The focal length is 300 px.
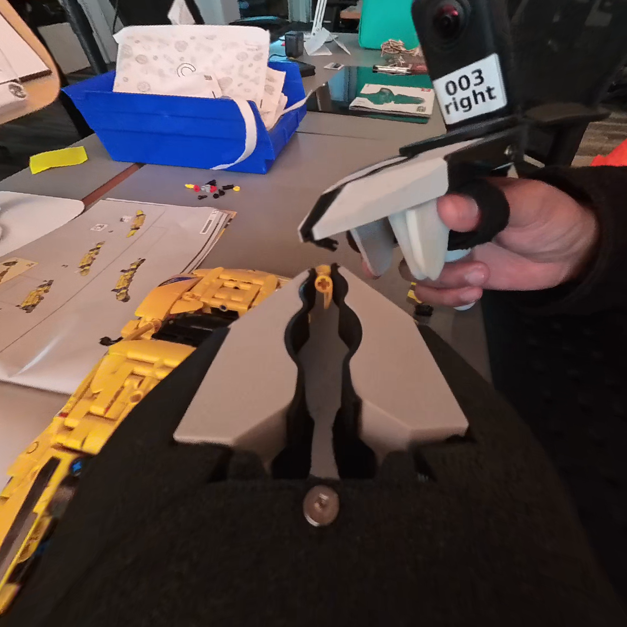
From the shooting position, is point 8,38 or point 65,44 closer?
point 8,38

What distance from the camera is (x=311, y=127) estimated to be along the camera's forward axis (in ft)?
1.866

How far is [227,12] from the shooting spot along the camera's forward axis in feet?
12.694

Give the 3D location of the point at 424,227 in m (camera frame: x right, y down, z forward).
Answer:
(0.052, -0.041, 0.136)

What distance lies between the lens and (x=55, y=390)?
0.231 meters

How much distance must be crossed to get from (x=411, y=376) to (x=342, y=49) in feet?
4.514

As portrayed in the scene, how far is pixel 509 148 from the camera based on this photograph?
13.0cm

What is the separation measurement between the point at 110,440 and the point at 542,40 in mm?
1347

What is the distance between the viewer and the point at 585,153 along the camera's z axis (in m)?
1.890

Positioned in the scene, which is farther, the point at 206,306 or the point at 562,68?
the point at 562,68

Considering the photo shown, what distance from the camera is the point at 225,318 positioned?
0.235 m

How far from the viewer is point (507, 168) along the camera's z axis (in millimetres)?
186

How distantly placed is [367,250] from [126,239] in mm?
319

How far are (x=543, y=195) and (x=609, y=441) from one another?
0.515 ft

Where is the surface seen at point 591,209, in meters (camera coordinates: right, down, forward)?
(0.184, -0.069, 0.184)

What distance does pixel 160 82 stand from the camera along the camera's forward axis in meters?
0.455

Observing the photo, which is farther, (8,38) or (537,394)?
(8,38)

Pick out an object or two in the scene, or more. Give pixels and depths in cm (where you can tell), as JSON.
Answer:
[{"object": "open manual", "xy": [68, 288], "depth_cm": 30.1}, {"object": "blue bin", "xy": [188, 130], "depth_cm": 41.7}, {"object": "car", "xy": [134, 357], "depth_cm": 18.1}, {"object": "tiny black pin", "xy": [327, 244]}, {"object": "grey table", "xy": [265, 219], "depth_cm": 37.8}]
